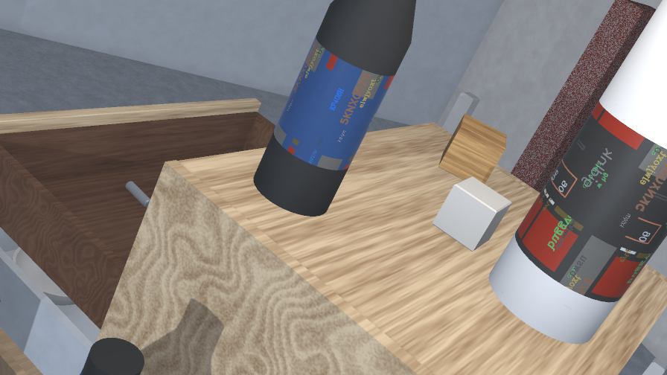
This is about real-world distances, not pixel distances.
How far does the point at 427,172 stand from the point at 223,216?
27.7 centimetres

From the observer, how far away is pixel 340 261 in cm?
51.3

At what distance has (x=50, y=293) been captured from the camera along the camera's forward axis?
713 millimetres

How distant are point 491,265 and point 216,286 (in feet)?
0.734

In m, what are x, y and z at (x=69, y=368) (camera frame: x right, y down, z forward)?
(-0.222, 0.152, 0.647)

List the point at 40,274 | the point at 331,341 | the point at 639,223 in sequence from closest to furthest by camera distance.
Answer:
the point at 331,341 → the point at 639,223 → the point at 40,274

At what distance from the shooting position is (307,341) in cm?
47.9

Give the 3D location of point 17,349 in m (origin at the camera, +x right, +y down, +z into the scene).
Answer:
(-0.326, 0.167, 0.793)

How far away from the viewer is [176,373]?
0.549 meters

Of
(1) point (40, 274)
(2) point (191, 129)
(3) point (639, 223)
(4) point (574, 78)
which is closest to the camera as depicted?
(3) point (639, 223)

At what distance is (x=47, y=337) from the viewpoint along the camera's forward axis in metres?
0.658

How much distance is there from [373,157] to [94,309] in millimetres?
273

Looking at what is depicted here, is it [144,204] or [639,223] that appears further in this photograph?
[144,204]

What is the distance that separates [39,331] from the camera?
0.663 m

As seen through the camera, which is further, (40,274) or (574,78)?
(574,78)

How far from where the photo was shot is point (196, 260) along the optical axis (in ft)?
1.715

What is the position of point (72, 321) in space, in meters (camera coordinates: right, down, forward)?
(-0.249, 0.128, 0.735)

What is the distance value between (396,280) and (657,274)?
359 mm

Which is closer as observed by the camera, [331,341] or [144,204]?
[331,341]

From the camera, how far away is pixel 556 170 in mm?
549

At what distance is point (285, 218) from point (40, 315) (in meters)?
0.267

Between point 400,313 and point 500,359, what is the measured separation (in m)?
0.071

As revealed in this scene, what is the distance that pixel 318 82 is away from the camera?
1.661 ft
